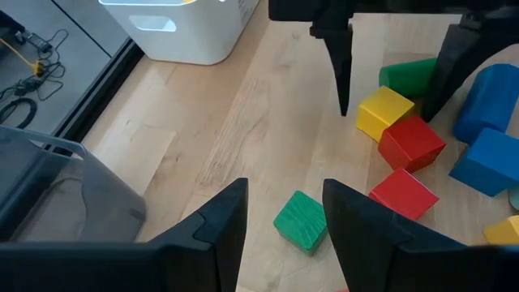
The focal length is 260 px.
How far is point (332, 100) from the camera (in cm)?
25.3
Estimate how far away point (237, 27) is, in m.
0.309
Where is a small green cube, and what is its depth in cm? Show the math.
Location: (300, 221)
Endpoints: (284, 207), (324, 236)
Size in pixels = sqrt((324 - 284)^2 + (236 - 207)^2) = 49 px
Physical size ≈ 3.2 cm
Depth = focal length * physical size / size in pixels = 260 * 3.2 / 49 = 17.0 cm
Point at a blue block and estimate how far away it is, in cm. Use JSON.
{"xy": [485, 169], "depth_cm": 16.9}
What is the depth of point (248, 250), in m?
0.198
